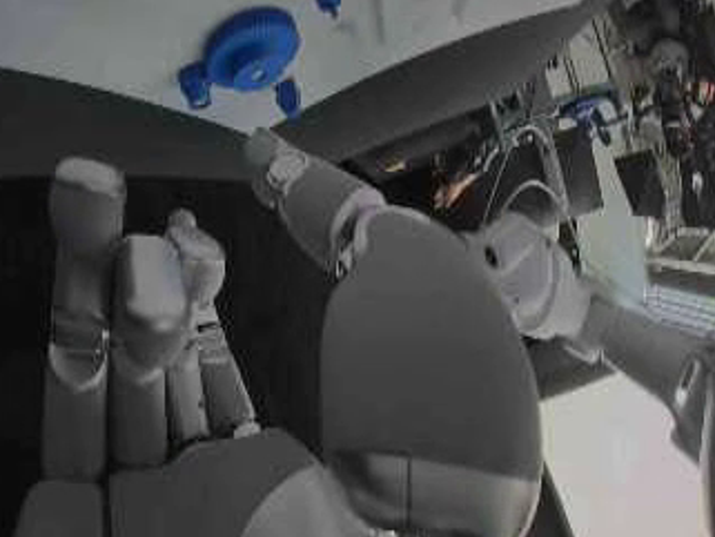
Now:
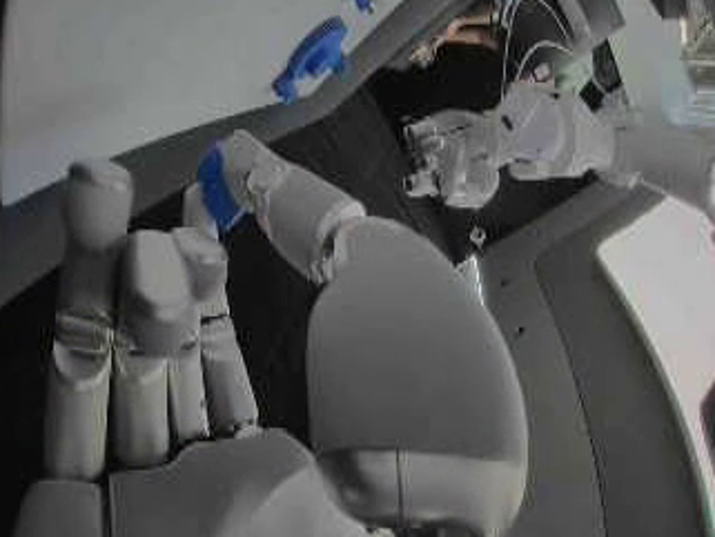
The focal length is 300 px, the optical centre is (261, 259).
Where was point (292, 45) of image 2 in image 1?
[213, 20]
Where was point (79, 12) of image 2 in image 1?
out of view
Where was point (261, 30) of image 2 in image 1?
out of view
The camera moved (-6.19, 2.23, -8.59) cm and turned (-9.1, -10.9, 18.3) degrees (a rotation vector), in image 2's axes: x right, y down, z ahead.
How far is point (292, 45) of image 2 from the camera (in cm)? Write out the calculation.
In image 1: (213, 20)
Lens distortion: too large to triangulate
Depth by eye ≈ 21.2 cm
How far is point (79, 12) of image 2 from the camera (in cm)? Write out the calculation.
In image 1: out of view, so can't triangulate
Depth by eye ≈ 7.0 cm
